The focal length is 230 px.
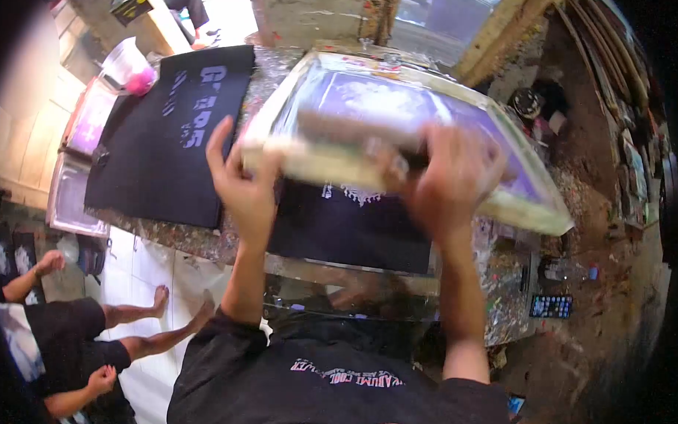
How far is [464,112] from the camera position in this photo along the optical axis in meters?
0.46

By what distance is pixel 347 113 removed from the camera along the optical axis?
0.36m

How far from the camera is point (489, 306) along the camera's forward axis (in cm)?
47.1

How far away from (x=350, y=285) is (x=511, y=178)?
405mm

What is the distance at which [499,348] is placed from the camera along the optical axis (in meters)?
0.50

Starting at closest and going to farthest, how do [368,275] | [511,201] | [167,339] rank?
[511,201] → [368,275] → [167,339]

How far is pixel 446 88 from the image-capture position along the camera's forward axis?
0.50 metres

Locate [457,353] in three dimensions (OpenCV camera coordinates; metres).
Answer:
(0.185, 0.218, 0.265)

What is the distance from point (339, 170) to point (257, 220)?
113mm

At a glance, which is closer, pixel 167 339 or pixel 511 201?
pixel 511 201

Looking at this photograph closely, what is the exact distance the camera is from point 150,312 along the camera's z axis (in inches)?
34.80

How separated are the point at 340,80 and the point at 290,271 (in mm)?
441

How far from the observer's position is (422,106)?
0.43 meters

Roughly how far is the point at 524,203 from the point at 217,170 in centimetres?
40.8

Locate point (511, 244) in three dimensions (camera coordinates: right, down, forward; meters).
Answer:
(0.493, 0.094, 0.504)

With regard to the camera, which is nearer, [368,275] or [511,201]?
[511,201]

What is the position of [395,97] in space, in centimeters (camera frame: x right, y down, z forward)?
(12.3, -24.3, 43.1)

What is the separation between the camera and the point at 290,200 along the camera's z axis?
493 mm

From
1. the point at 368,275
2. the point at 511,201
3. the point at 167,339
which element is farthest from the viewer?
the point at 167,339

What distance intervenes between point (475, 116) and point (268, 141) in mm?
518

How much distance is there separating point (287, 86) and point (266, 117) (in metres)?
0.11

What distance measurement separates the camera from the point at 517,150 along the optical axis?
39.0 cm
